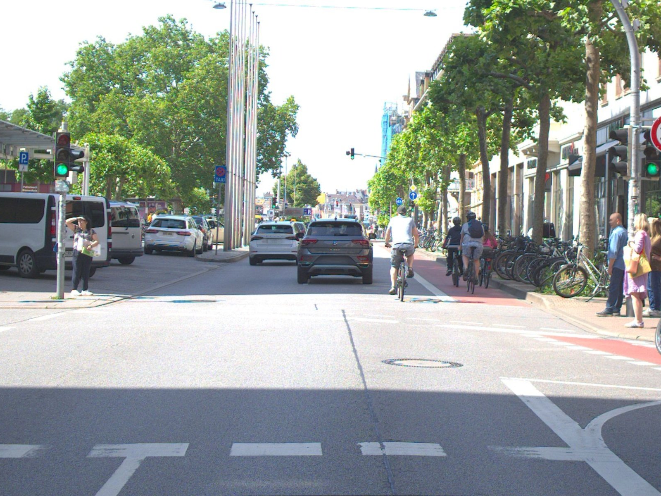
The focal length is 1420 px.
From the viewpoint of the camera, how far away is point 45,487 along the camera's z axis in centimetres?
817

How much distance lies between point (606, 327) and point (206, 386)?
9847mm

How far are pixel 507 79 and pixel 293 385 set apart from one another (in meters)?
29.4

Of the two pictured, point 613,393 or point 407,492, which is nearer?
point 407,492

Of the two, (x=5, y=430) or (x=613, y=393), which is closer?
(x=5, y=430)

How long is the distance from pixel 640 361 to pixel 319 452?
787 centimetres

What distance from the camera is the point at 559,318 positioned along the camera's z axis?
77.0ft

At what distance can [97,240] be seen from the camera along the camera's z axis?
88.6 ft

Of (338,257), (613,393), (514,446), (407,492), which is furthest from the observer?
(338,257)

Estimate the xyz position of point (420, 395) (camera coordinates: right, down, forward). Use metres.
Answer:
(0.79, 1.28, 12.39)

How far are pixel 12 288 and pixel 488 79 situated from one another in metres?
18.1

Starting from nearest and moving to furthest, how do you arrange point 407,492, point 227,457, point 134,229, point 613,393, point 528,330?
1. point 407,492
2. point 227,457
3. point 613,393
4. point 528,330
5. point 134,229

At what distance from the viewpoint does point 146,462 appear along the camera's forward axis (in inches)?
352

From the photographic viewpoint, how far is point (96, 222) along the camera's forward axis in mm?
27226

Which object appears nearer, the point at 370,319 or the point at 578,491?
the point at 578,491

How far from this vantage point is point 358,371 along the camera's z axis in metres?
14.0

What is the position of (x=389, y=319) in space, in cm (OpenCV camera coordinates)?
(88, 106, 2106)

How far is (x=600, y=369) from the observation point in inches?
595

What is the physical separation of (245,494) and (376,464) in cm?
115

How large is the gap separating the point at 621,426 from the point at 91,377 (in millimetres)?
5056

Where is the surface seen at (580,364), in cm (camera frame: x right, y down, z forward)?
(276, 127, 1561)

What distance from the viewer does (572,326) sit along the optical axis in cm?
2154

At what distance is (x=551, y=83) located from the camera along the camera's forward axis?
4160 centimetres
